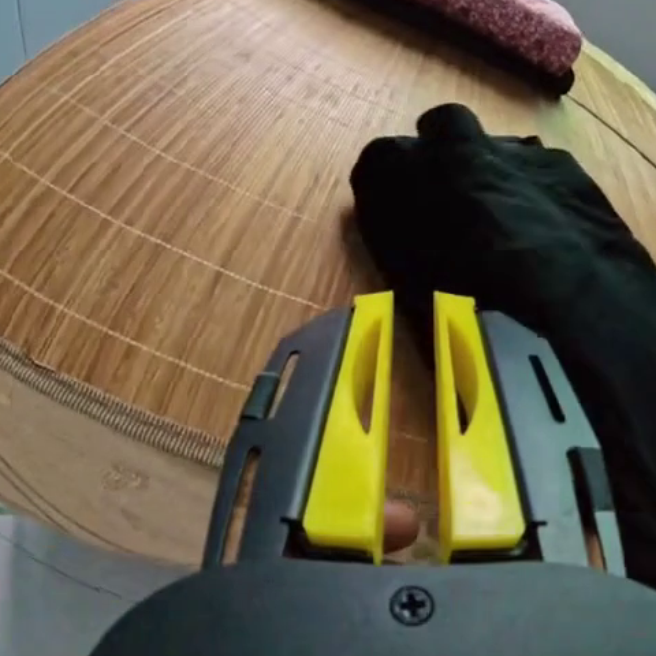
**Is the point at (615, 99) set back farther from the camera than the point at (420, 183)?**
yes

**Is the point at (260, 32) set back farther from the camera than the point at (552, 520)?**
yes

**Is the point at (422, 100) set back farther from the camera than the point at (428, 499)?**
yes

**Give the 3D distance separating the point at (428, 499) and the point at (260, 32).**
55.6 centimeters

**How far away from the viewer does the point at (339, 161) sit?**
36.5 centimeters

